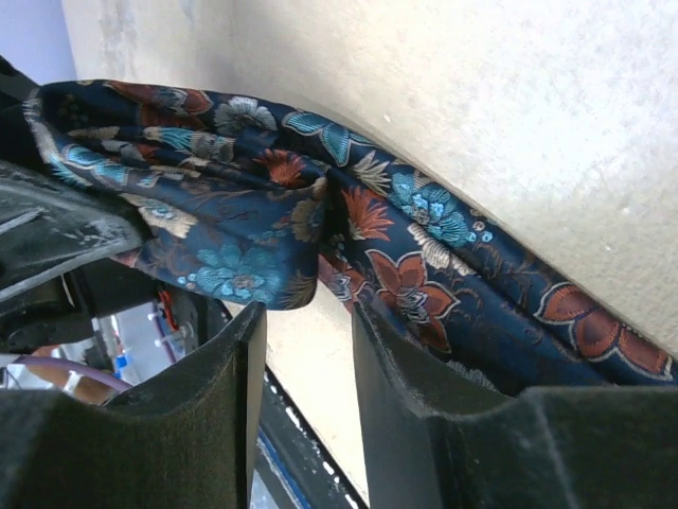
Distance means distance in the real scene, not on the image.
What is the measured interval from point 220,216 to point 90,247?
5.7 cm

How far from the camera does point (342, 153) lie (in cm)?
14.5

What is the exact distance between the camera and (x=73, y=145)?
0.465 feet

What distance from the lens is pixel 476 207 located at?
12.3cm

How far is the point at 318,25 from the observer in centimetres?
15.1

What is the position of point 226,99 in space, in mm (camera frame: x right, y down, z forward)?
(-40, -54, 160)

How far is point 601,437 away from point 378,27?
0.12 metres

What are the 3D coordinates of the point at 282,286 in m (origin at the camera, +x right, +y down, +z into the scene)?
(-0.019, 0.011, 0.153)

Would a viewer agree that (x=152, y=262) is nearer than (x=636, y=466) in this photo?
No

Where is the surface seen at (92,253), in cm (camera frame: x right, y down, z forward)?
(-8.9, 0.0, 16.1)

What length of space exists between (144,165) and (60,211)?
3.4 cm

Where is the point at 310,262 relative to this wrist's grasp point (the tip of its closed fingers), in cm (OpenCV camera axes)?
(0.0, -1.5, 0.4)

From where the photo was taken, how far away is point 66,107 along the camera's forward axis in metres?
0.15

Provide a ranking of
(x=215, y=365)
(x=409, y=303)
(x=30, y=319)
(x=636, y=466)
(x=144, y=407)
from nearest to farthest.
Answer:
(x=636, y=466) < (x=144, y=407) < (x=215, y=365) < (x=409, y=303) < (x=30, y=319)

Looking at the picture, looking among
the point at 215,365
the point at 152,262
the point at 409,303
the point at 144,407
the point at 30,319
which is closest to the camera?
the point at 144,407

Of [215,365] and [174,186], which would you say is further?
[174,186]

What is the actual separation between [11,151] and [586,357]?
0.21 meters

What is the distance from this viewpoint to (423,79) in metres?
0.12

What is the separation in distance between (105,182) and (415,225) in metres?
0.10

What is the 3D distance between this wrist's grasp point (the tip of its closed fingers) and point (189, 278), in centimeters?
4.6

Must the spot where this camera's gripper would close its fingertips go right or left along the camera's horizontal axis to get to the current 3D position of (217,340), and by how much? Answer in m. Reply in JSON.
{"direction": "left", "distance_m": 0.018}

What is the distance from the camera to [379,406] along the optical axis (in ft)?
0.28

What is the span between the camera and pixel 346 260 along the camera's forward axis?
0.16 m

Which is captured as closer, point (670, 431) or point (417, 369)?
point (670, 431)

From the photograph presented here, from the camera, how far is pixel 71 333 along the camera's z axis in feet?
1.11

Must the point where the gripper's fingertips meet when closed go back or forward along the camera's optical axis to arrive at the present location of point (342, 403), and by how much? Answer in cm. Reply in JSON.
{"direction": "forward", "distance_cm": 6.9}

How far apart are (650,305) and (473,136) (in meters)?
0.05
